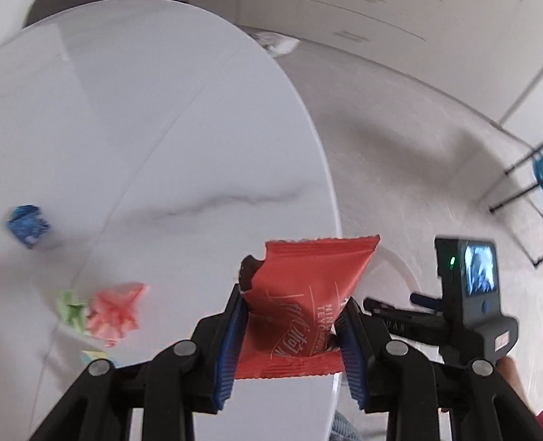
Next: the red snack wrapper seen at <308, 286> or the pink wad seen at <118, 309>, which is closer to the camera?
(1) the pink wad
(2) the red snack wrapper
(2)

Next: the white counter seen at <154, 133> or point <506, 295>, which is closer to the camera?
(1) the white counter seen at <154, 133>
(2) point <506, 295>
(1)

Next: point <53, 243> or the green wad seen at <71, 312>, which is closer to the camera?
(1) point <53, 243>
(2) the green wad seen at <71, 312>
(2)

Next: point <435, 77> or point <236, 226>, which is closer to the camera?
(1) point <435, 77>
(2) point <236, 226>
(2)

